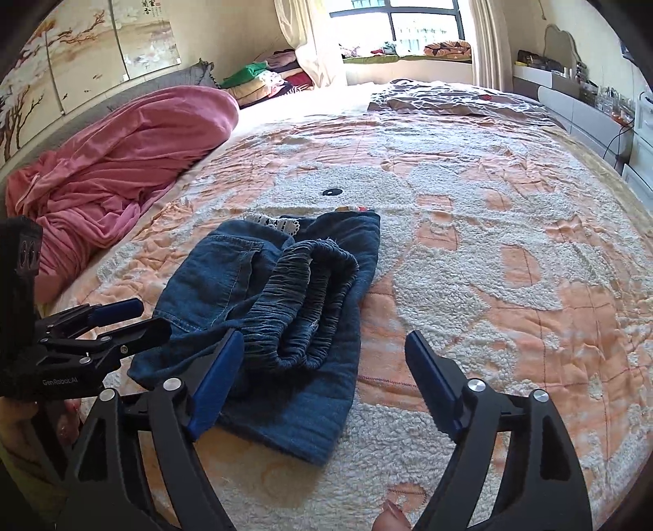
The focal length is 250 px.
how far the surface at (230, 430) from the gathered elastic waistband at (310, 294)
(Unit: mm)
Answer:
119 mm.
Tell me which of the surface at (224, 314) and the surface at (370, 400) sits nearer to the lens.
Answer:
The surface at (370, 400).
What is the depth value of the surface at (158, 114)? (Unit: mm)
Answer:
545 mm.
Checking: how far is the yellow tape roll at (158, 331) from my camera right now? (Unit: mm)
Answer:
Not in the image.
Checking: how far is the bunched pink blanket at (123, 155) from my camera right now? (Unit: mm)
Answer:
505 mm.
